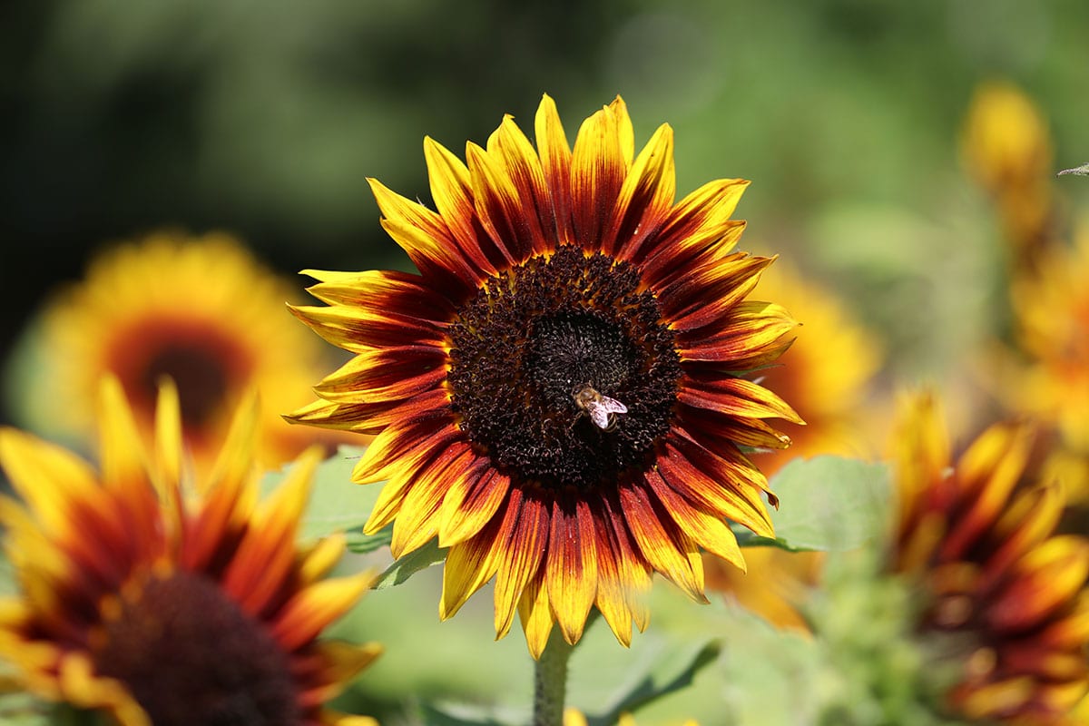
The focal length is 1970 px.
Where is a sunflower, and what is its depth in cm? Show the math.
Pixel: (556, 375)
Edges: (544, 100), (578, 636)
Size in pixels = sqrt((578 - 544)^2 + (636 - 100)^2) = 537 px
True size ≈ 12.6 cm
Depth = focal length * true size / size in pixels = 1970 * 12.6 / 537 = 46.2 cm
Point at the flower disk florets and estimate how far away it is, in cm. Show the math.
Pixel: (556, 363)
Edges: (554, 486), (570, 247)
Size in pixels = sqrt((570 - 554)^2 + (486 - 247)^2) = 240 px
True size ≈ 5.7 cm
Depth = focal length * true size / size in pixels = 1970 * 5.7 / 240 = 46.8 cm
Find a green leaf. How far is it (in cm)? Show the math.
Pixel: (829, 504)
Edges: (748, 542), (889, 492)
Size in pixels = sqrt((889 - 748)^2 + (542 - 492)^2) = 150 px
True size ≈ 3.5 cm
Depth = focal length * true size / size in pixels = 1970 * 3.5 / 150 = 46.0 cm
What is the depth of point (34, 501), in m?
0.451
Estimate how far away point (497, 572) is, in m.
0.453
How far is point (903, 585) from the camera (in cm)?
52.9
